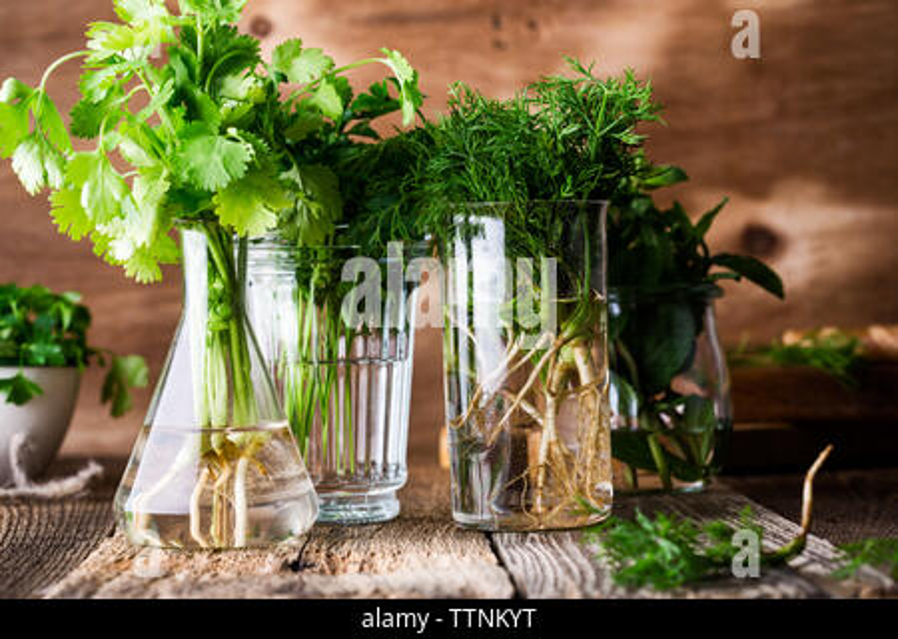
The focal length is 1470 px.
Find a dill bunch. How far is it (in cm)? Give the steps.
Pixel: (533, 150)
Endpoints: (418, 188), (659, 108)
Size in the image = √((659 − 418)² + (188 − 108)²) = 254 px
Actual size ≈ 11.2 cm
Depth = focal length × actual size / size in the image = 1470 × 11.2 / 254 = 64.8 cm
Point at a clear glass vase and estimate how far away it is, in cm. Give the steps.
Pixel: (216, 426)
Endpoints: (212, 222), (216, 546)
Size in the image = √((216 − 212)² + (546 − 222)²) = 324 px
Actual size ≈ 13.9 cm
Depth = focal length × actual size / size in the image = 1470 × 13.9 / 324 = 63.1 cm
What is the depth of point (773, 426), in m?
0.883
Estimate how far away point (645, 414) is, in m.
0.765
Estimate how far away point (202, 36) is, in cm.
61.2
